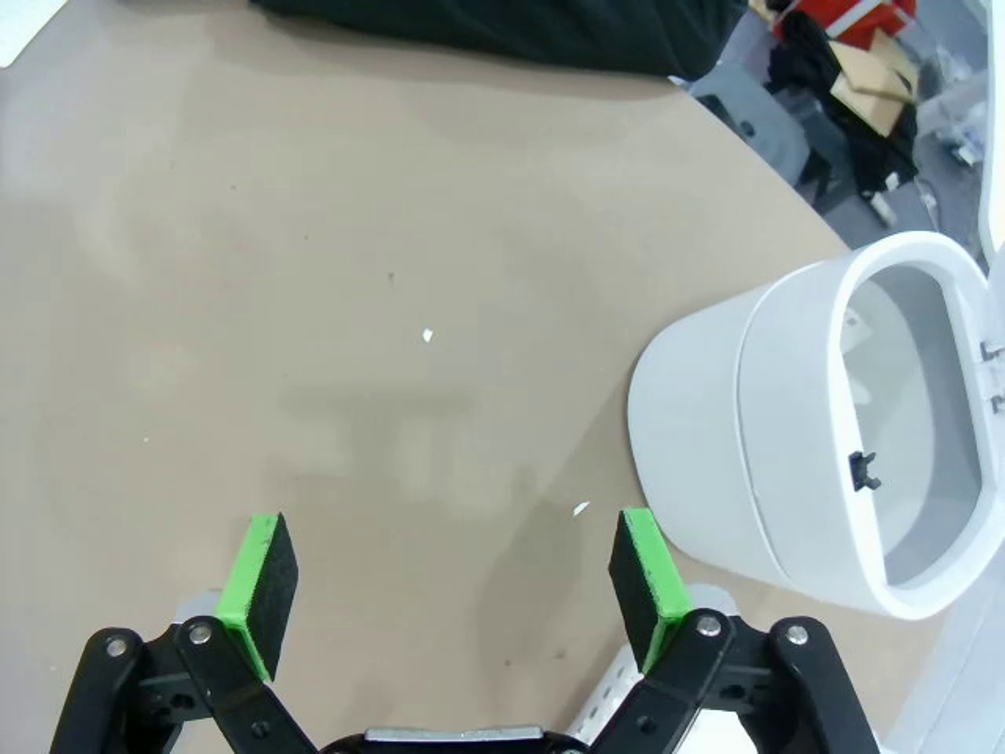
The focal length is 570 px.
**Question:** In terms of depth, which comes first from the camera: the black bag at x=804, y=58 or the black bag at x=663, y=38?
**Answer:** black bag at x=663, y=38

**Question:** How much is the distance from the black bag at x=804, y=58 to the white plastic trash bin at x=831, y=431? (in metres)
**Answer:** 1.190

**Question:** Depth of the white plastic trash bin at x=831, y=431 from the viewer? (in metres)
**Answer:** 0.145

